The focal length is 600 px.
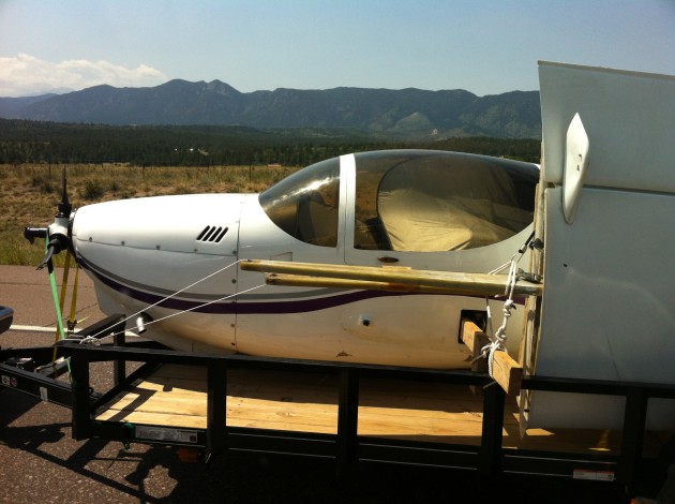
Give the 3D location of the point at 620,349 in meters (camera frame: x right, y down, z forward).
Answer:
(1.51, 0.52, 3.18)

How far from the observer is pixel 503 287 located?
318 cm

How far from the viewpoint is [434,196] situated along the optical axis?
4.18 meters

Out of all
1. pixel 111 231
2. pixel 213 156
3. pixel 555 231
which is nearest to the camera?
pixel 555 231

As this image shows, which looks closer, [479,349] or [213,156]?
[479,349]

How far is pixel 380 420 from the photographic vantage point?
3877 millimetres

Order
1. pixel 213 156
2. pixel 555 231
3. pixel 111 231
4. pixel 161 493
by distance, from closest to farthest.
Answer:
pixel 555 231
pixel 161 493
pixel 111 231
pixel 213 156

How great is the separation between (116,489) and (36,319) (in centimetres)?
457

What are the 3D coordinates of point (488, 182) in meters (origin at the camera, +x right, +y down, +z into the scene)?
(1.07, -0.49, 4.24)

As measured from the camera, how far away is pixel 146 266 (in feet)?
14.5

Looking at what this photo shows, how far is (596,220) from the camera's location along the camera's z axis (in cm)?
311

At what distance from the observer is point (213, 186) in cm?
3400

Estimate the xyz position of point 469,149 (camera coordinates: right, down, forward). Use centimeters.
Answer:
(1273, -984, 5759)

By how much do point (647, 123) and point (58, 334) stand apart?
419cm

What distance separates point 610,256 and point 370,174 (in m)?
1.74

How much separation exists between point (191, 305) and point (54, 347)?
1256 millimetres

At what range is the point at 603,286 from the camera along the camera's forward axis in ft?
10.2

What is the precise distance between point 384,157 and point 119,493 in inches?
115

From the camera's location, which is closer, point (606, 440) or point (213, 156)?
point (606, 440)

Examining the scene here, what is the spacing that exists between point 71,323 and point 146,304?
0.63 metres

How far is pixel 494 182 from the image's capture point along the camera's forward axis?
4.26 m

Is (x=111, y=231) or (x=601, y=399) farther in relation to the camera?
(x=111, y=231)

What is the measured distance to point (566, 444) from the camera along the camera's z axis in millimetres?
3557
